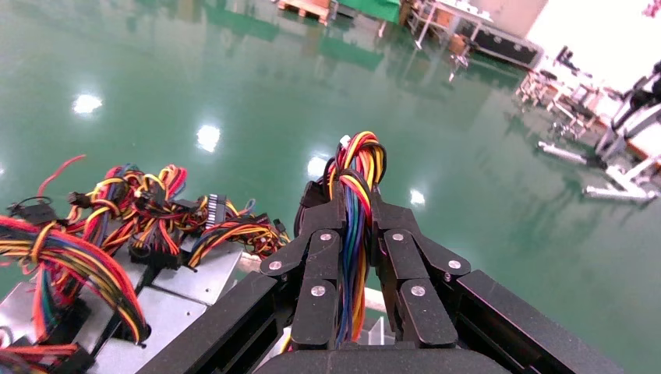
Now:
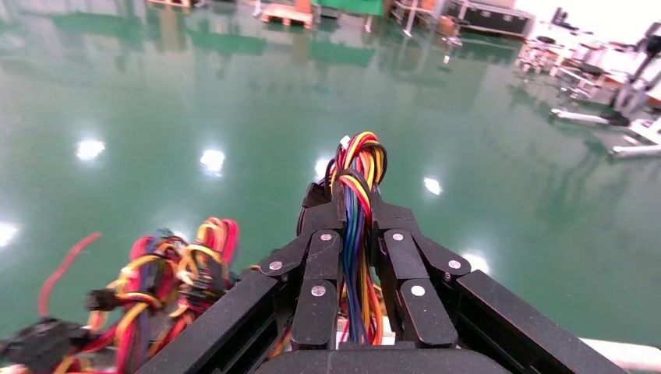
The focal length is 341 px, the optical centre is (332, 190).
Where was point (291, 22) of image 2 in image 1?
[307, 14]
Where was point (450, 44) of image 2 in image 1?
[457, 63]
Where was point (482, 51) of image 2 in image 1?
[487, 75]
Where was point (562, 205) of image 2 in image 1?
[527, 232]
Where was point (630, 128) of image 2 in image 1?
[607, 172]
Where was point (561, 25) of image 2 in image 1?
[565, 63]
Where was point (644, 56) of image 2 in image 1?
[628, 106]
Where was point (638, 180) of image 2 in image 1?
[605, 222]
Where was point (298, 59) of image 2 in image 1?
[306, 51]
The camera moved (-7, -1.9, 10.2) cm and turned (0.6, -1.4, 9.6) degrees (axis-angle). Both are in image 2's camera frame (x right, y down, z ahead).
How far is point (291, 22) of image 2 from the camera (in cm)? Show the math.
Same point in image 1: (307, 14)
Lens distortion: small
Without the rotation = (307, 14) rotated by (-0.6, 1.4, -9.6) degrees = (287, 25)
Disparity in x = 287 - 291 = -4 px, too small to triangulate
Estimated depth: about 557.0 cm
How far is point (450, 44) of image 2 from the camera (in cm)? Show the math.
Same point in image 1: (457, 63)
Lens distortion: small
Without the rotation = (457, 63) rotated by (-0.6, 1.4, -9.6) degrees = (443, 46)
Disparity in x = 443 - 450 = -7 px, too small to triangulate
Estimated depth: about 665.8 cm
